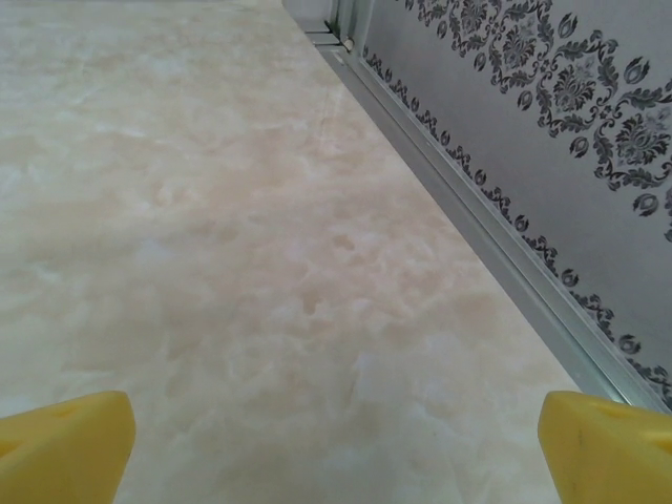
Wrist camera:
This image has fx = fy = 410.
**Question:** Could you tell me how far to the left or right the metal rail located at <473, 210> is from the fingers? No need to be exact. Say it as you would aloud.
**Answer:** right: eleven centimetres

**Question:** What distance is the metal rail located at <473, 210> from the camera at? No need to be exact. Say it as you would aloud.
**Answer:** thirty-two centimetres

